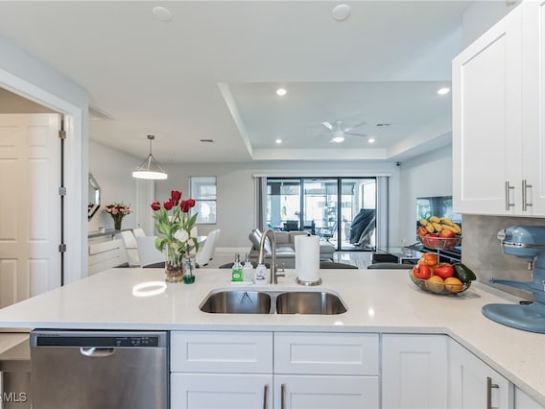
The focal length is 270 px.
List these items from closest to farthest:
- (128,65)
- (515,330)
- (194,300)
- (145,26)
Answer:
(515,330) < (194,300) < (145,26) < (128,65)

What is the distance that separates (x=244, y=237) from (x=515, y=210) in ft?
21.4

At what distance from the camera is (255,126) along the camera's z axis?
16.4ft

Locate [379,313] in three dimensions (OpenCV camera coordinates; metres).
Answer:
(0.48, 0.49, 1.25)

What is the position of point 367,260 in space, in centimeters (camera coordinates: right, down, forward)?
(229, 135, 662)

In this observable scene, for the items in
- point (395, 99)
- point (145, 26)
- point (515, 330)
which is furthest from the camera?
point (395, 99)

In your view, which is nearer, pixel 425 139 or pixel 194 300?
pixel 194 300

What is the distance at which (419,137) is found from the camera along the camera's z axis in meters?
5.23

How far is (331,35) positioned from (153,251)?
11.3 feet

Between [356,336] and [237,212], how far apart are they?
21.0ft

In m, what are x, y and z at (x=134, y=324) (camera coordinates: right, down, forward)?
(-0.58, 0.51, 1.14)

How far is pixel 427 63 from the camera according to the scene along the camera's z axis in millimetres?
2396

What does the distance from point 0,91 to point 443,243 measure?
4403mm

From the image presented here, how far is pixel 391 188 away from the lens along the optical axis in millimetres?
7340

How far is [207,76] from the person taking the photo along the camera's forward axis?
2.55m

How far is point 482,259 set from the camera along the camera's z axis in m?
1.62

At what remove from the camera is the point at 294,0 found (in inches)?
64.8

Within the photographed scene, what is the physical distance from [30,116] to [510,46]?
3779mm

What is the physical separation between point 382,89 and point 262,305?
122 inches

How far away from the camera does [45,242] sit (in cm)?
267

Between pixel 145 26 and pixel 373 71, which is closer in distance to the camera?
pixel 145 26

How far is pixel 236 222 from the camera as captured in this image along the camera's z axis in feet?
24.2

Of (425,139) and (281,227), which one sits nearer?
(425,139)
